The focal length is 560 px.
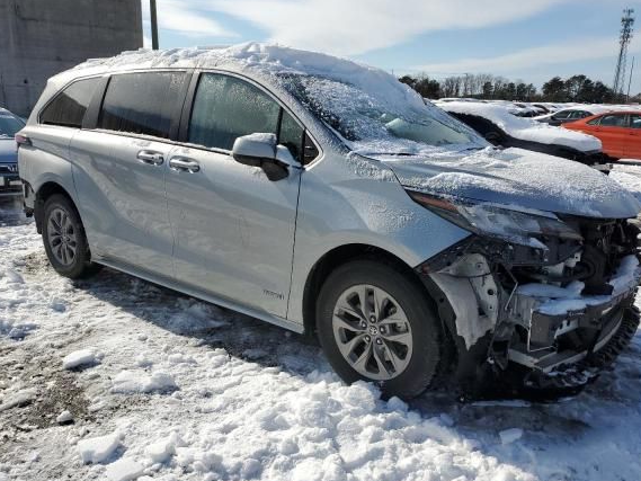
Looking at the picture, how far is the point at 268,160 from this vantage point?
127 inches

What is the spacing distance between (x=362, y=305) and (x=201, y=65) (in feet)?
6.70

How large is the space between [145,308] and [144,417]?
5.33 feet

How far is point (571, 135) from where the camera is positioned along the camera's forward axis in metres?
8.81

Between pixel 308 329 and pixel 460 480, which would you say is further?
pixel 308 329

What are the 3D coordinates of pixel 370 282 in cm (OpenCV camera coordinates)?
(26, 22, 291)

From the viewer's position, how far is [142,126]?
4138 mm

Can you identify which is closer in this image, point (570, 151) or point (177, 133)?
point (177, 133)

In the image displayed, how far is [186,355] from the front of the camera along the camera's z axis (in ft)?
11.9

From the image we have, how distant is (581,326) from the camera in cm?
265

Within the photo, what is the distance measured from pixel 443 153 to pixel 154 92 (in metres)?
2.15

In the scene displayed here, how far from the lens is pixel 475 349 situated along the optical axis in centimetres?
272

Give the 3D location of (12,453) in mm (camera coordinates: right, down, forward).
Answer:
(-1451, 1005, 2648)

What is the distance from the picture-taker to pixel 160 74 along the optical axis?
4096 mm

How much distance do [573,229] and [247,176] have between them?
1.84 metres

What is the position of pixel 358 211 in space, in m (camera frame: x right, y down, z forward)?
(0.20, -0.15, 2.92)

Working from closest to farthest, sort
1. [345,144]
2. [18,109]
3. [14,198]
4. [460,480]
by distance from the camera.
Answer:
[460,480]
[345,144]
[14,198]
[18,109]

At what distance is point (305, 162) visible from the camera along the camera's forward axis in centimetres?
319

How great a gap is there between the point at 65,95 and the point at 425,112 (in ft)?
10.2

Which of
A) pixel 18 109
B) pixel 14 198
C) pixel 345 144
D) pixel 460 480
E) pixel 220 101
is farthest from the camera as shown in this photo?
pixel 18 109

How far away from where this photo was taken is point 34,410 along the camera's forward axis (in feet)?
9.86

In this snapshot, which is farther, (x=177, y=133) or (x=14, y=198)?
(x=14, y=198)

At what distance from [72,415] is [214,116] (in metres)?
1.98
